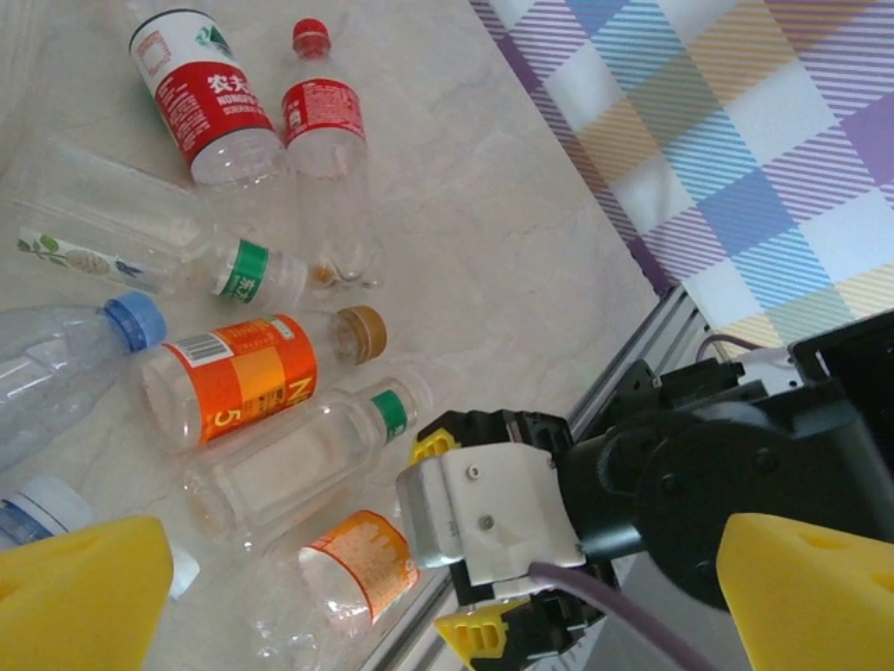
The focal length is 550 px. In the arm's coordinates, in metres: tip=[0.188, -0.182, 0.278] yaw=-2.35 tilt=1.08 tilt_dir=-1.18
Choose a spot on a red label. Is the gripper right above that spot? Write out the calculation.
Red label: pixel (314, 104)
Where the gripper would land: (140, 603)
Error right in the image ≈ 0.030 m
Error up in the image ≈ 0.330 m
Image right, in the arm's axes = (cos(yaw), sin(yaw)) = (cos(-2.35), sin(-2.35)) = (-0.703, -0.711)
Image up, in the arm's axes = (-sin(yaw), cos(yaw)) = (0.711, -0.703)
Move = error right × image right + error up × image up = 0.030 × (-0.703, -0.711) + 0.330 × (0.711, -0.703) = (0.214, -0.253) m
New position = tip + move = (0.188, -0.182) + (0.214, -0.253) = (0.402, -0.435) m
Distance to move = √(0.214² + (-0.253)²) = 0.331 m
Lined up (within 0.02 m)? 0.331 ≥ 0.02, so no
